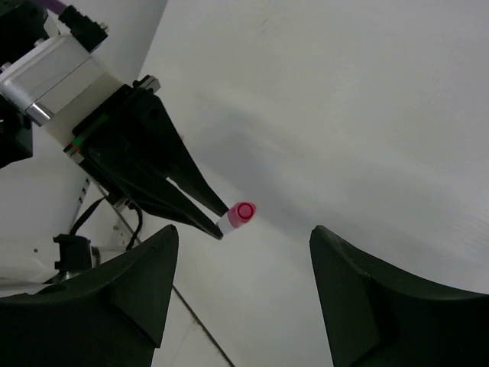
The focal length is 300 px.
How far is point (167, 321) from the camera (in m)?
0.535
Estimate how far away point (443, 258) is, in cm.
29.3
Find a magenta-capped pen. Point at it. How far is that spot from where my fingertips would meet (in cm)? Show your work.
Where the fingertips would meet: pixel (244, 231), depth: about 14.9 cm
Magenta-capped pen: pixel (240, 214), depth: about 18.1 cm
Forward = object depth - fingertip depth = 18.1 - 14.9 = 3.2 cm
Right of the fingertips: about -0.3 cm
Down from the fingertips: about -0.5 cm
Distance = sqrt(forward^2 + right^2 + down^2) = sqrt(3.2^2 + (-0.3)^2 + (-0.5)^2) = 3.3 cm
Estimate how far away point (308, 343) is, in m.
0.367
